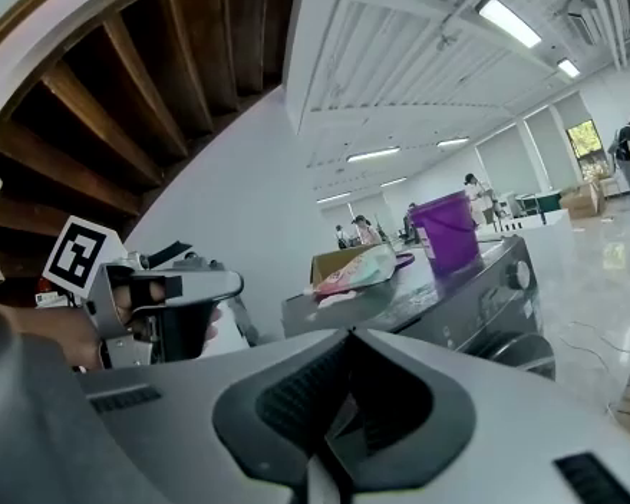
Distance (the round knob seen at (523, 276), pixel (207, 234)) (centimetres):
179
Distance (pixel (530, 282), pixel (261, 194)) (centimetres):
172
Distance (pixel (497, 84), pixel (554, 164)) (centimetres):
238
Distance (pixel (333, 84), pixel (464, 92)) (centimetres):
233
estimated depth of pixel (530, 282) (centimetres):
36
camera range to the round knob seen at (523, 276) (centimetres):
34
